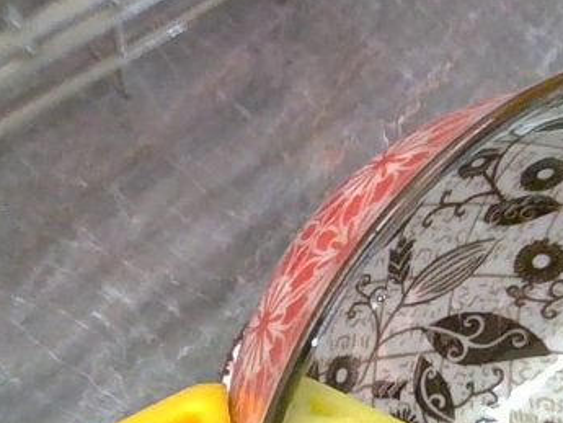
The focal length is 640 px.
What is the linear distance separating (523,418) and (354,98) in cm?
22.3

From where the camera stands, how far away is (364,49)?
1.137 feet

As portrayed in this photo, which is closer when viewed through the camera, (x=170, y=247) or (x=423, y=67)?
(x=170, y=247)

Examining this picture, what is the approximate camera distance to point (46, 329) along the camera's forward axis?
11.78 inches

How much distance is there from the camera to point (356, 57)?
34.5 centimetres

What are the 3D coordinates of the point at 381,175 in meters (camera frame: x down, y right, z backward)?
(-0.005, 0.013, -0.083)

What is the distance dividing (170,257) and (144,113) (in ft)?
0.242

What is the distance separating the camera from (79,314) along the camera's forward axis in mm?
303

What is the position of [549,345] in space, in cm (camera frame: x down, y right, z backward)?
(2.9, 5.8, -14.5)

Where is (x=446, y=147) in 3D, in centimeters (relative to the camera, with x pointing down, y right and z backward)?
(-0.8, 1.9, -7.7)

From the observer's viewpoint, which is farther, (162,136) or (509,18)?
(509,18)

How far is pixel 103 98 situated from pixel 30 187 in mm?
57

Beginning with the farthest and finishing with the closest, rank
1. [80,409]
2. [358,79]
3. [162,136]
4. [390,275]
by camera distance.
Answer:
[358,79] → [162,136] → [80,409] → [390,275]

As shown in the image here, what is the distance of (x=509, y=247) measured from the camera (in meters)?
0.136

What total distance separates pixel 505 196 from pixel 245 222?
204 millimetres

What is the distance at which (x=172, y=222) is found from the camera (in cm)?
31.6

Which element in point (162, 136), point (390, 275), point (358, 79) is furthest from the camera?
point (358, 79)

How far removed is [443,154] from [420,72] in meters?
0.289

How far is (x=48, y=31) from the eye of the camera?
0.539 ft

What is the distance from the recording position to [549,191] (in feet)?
0.422

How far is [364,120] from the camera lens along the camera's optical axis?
0.341 meters

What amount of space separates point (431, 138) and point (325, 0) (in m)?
0.283

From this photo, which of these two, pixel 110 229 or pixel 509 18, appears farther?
pixel 509 18
